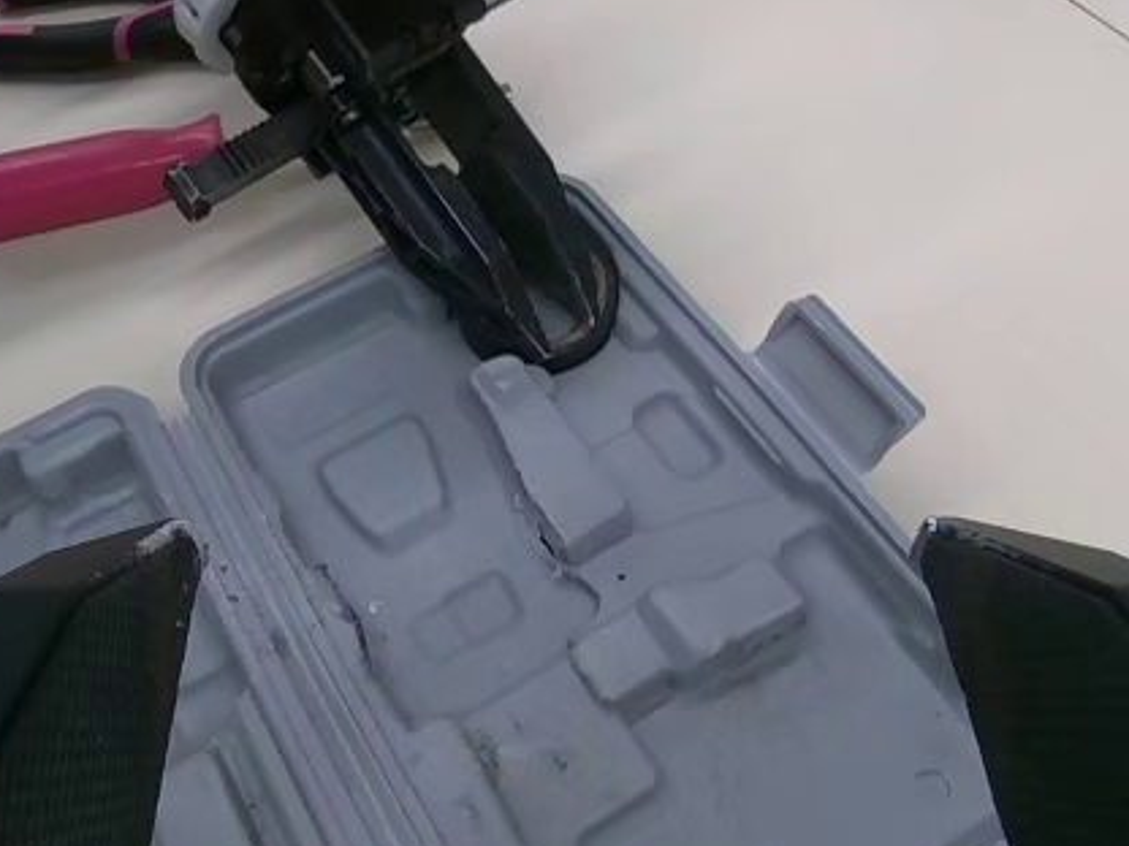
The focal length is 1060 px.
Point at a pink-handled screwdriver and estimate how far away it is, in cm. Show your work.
Position in the image: (80, 180)
Edge pixels: (73, 142), (89, 221)
Apparent span = √((89 − 73)² + (221 − 142)²) = 81 px
True span ≈ 2.3 cm
Depth = focal length × true span ÷ apparent span = 1060 × 2.3 ÷ 81 = 30.1 cm
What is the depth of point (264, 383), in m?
0.266
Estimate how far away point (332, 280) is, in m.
0.269
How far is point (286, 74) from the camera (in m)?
0.247
